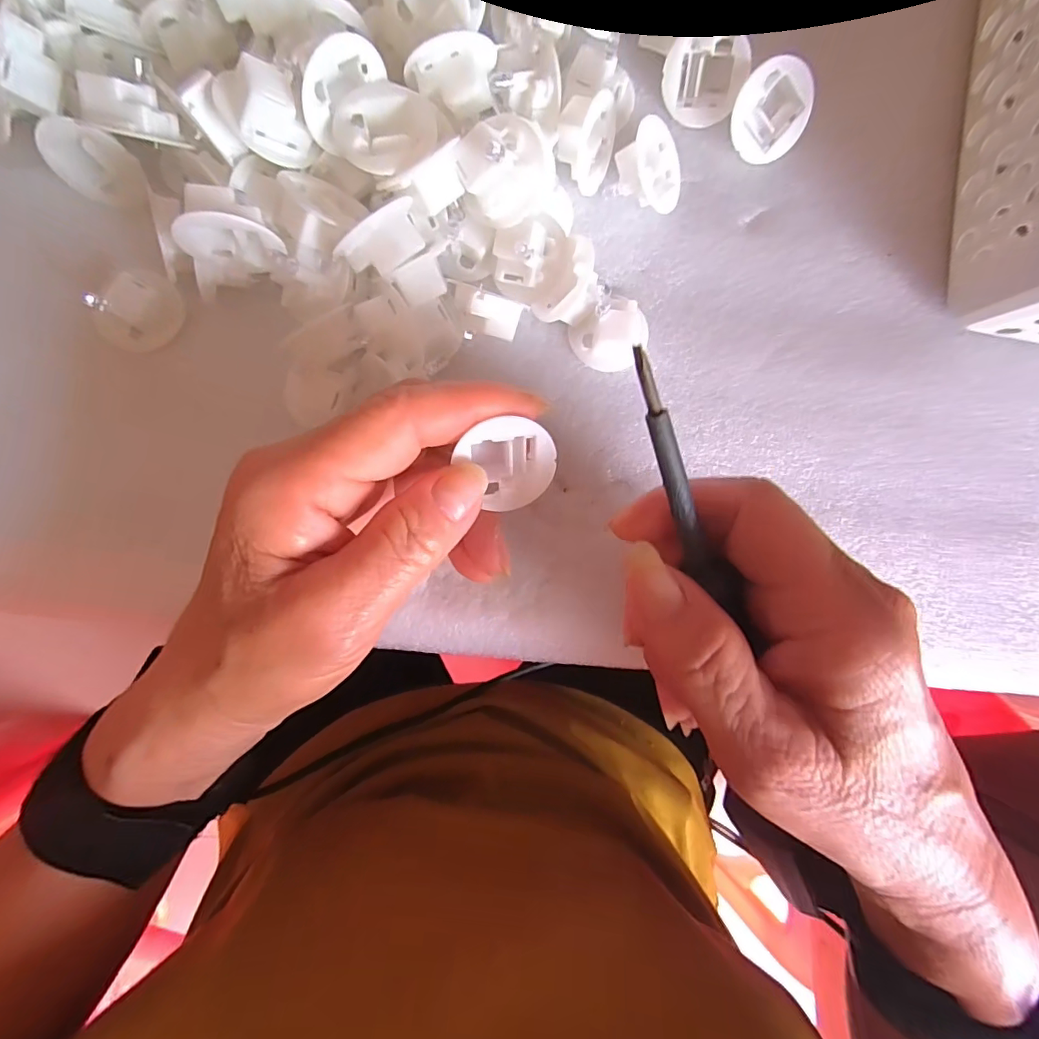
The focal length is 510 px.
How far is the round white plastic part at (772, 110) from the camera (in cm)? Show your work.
Edges: (796, 56), (749, 164)
Real size ≈ 4.8 cm
Apparent size = sqrt((796 - 749)^2 + (164 - 56)^2) = 118 px
Distance = focal length * real size / apparent size = 510 * 4.8 / 118 = 20.7 cm
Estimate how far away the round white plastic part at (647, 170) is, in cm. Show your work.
Edges: (650, 114), (662, 214)
Real size ≈ 4.1 cm
Apparent size = sqrt((662 - 650)^2 + (214 - 114)^2) = 101 px
Distance = focal length * real size / apparent size = 510 * 4.1 / 101 = 20.7 cm
